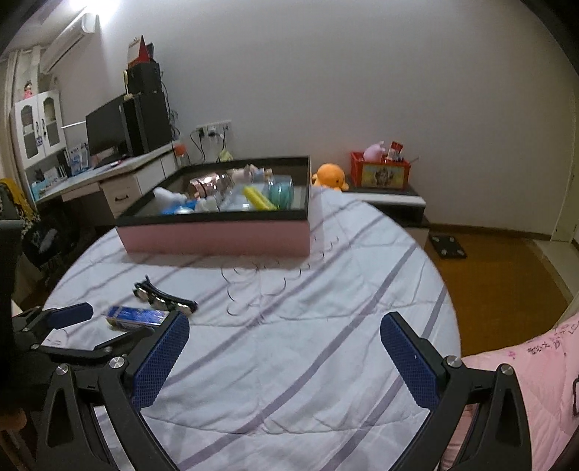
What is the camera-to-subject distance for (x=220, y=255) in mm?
268

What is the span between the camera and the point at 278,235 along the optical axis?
9.78 inches

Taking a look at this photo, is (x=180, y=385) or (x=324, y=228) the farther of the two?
(x=324, y=228)

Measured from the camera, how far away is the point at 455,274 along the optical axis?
1129mm

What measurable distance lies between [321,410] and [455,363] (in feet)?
0.319

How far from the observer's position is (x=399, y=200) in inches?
42.13

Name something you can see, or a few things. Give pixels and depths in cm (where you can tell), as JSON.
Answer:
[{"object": "pink blanket", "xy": [529, 373]}, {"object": "orange plush", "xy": [329, 176], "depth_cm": 111.4}, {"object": "pink box", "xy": [217, 236], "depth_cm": 25.7}, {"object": "blue box", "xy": [137, 316], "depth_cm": 17.4}, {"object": "hair clip", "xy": [163, 297], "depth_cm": 20.0}]

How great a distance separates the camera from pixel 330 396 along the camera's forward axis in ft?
0.408

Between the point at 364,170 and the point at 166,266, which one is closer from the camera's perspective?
the point at 166,266

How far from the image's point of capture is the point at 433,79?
3.173 ft

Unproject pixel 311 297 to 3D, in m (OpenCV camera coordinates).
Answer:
(0.021, 0.057, 0.206)

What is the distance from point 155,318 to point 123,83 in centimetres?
185.3

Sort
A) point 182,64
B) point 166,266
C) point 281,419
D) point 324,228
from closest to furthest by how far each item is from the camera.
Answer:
point 281,419 < point 166,266 < point 324,228 < point 182,64

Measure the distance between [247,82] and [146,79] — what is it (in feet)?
2.007

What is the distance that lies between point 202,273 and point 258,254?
0.225 ft

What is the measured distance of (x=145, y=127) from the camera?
0.998m

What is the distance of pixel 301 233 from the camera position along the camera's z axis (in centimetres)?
24.4

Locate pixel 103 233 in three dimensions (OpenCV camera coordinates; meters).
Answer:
(-1.931, -0.051, 1.810)
